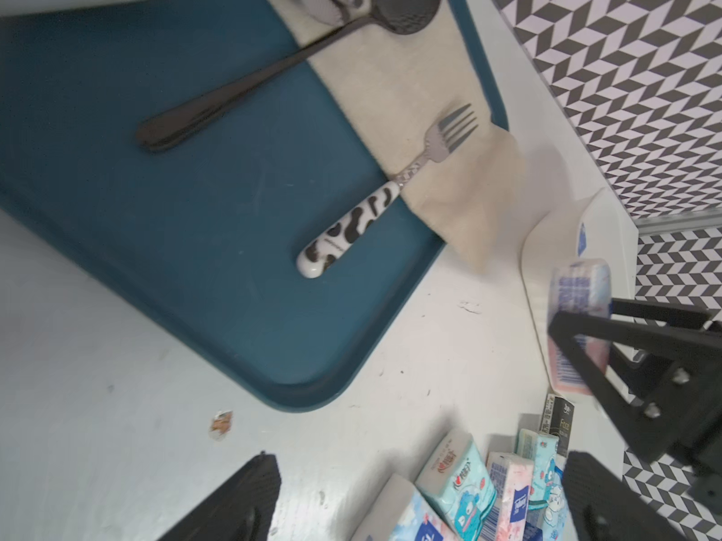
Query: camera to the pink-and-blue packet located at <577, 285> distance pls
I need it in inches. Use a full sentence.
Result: The pink-and-blue packet located at <577, 285> is at a depth of 6.9 inches.
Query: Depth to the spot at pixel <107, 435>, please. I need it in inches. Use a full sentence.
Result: Measured from the camera, the spot at pixel <107, 435> is 5.4 inches away.
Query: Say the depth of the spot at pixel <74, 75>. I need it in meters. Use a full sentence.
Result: Relative to the camera, the spot at pixel <74, 75> sits at a depth of 0.136 meters.
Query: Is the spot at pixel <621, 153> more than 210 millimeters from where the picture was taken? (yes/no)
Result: yes
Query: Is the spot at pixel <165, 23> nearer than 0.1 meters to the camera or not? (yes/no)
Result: no
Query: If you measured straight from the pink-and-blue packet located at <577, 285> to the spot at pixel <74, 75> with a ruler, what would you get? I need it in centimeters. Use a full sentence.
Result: Going straight from the pink-and-blue packet located at <577, 285> to the spot at pixel <74, 75> covers 26.0 centimeters.
